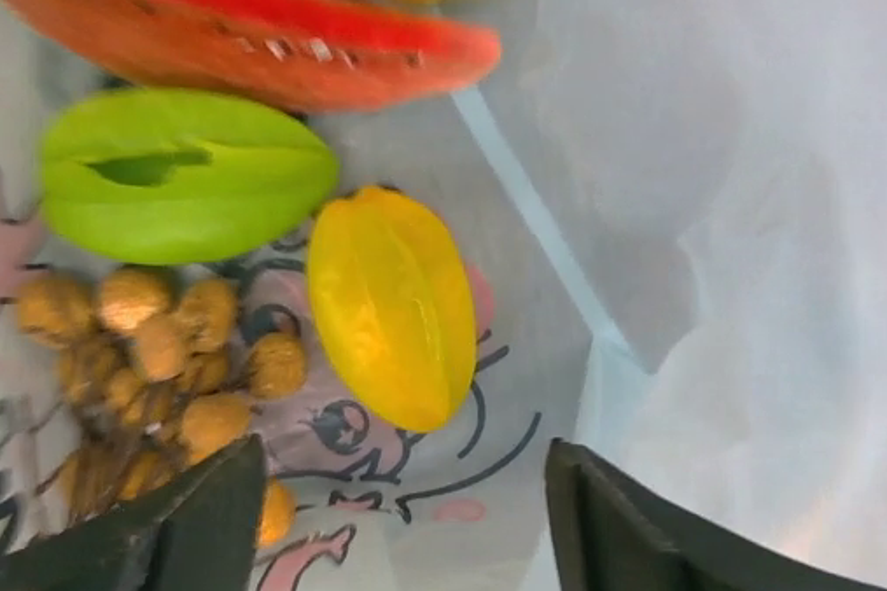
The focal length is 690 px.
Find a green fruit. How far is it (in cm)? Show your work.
Location: (161, 177)
Edge pixels: (42, 176), (338, 176)
Size in pixels = 338 - 42 = 296 px
True size ≈ 10.0 cm
Distance from the camera = focal length · true size / size in pixels = 690 · 10.0 / 296 = 23.3 cm
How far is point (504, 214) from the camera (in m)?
0.288
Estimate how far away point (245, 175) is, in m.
0.233
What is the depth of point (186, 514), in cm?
10.7
